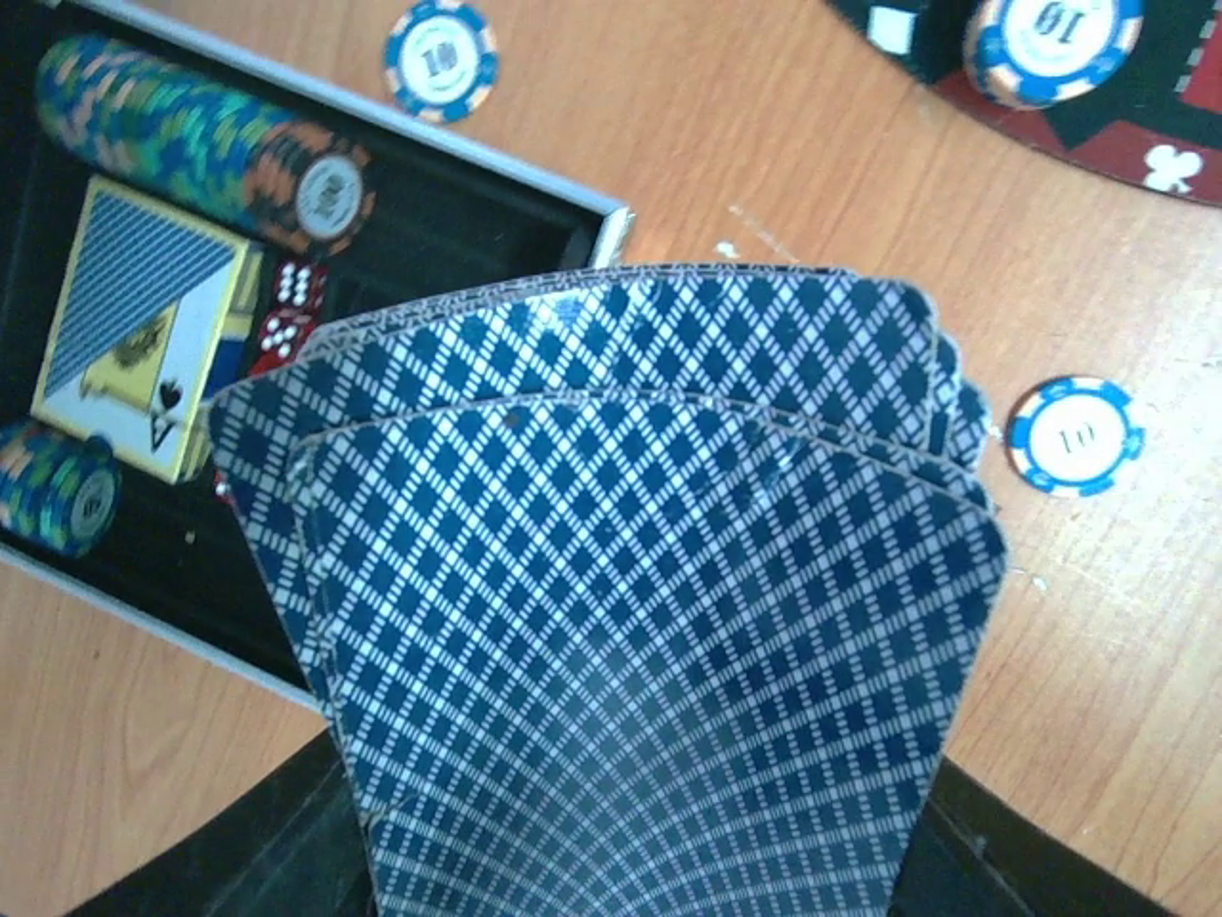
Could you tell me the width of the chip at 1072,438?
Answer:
About 0.038 metres.
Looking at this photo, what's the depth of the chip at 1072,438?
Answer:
About 0.242 metres.
